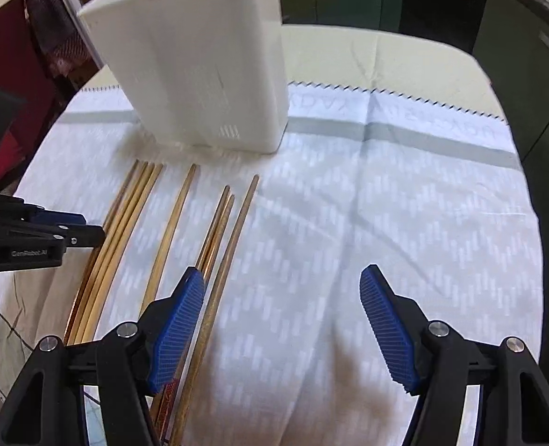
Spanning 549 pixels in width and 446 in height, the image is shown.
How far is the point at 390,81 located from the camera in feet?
0.876

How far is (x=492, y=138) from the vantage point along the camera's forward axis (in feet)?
0.723

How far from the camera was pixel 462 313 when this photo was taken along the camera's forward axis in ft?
0.533

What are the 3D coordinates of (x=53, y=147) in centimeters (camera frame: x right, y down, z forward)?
(-30.6, -9.8, 30.1)

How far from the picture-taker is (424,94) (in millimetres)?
255

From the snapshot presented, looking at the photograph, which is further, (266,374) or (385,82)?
(385,82)

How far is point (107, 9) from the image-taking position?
0.397 feet

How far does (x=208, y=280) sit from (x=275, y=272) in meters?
0.048

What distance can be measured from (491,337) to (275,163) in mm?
220

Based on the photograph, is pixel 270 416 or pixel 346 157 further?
pixel 346 157

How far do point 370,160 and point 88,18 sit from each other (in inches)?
9.66

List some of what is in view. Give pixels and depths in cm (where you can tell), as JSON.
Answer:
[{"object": "red chair", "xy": [15, 81]}, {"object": "holder", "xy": [197, 71], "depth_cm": 16.7}]

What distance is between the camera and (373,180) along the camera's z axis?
21.6cm

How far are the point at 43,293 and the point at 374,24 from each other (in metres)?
1.932

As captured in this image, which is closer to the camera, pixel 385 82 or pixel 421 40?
pixel 385 82

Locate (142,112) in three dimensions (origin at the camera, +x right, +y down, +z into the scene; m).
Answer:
(-0.119, -0.097, 0.225)

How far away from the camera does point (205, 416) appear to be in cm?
15.6

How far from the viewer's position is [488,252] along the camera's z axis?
176 millimetres
